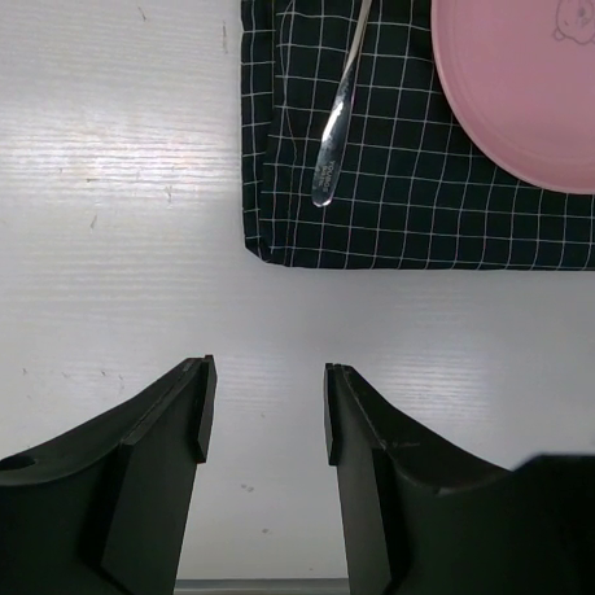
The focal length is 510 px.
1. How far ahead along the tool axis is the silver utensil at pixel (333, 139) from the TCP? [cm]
~18.8cm
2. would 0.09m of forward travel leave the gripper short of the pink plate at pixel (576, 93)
yes
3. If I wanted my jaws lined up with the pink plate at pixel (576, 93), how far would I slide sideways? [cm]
right by 17.6cm
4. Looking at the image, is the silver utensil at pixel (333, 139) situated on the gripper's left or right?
right
